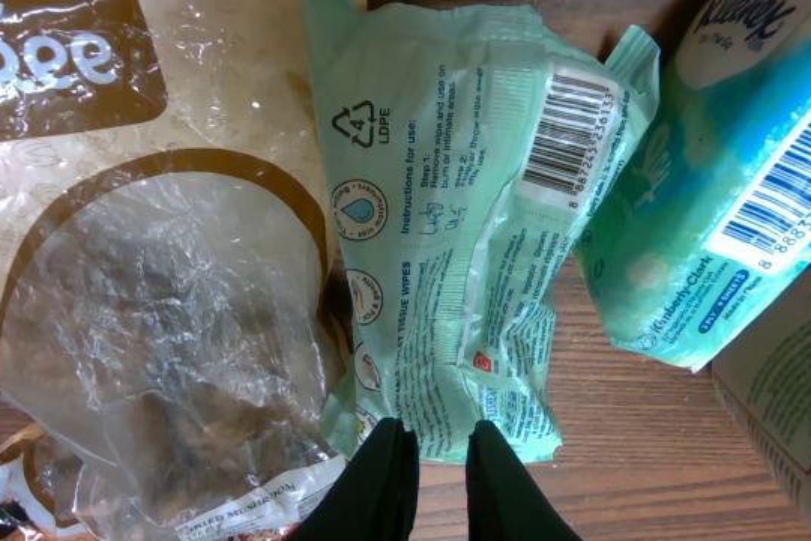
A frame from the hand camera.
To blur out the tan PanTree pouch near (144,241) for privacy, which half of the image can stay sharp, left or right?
Right.
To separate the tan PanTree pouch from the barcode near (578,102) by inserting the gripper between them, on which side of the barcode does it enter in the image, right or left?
Left.
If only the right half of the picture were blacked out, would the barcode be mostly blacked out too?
Yes.
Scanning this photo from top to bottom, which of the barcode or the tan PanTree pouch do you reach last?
The tan PanTree pouch.
